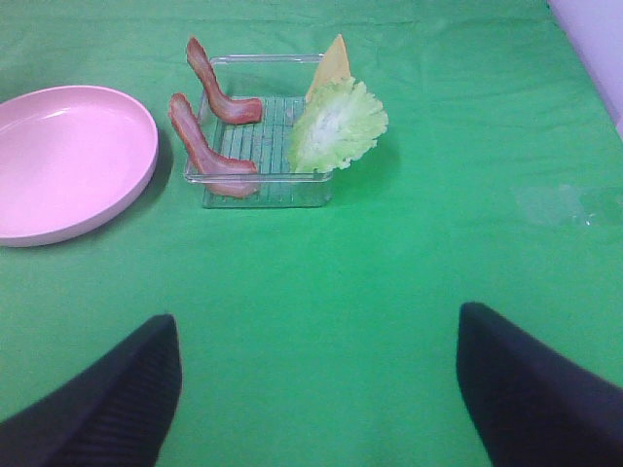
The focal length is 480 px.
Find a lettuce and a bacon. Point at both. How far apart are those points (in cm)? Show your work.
Lettuce: at (343, 121), depth: about 45.1 cm
Bacon: at (240, 111), depth: about 53.5 cm
Gap in the image plane: about 11.0 cm
Depth gap = 53.5 - 45.1 = 8.4 cm
Straight-line distance = sqrt(gap in the image plane^2 + depth gap^2) = sqrt(11.0^2 + 8.4^2) = 13.8 cm
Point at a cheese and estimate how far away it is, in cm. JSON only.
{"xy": [334, 67], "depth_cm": 49.2}
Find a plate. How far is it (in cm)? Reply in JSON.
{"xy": [79, 145], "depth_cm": 50.7}
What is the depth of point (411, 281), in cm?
40.4
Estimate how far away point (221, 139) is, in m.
0.520
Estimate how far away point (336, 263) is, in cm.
41.7
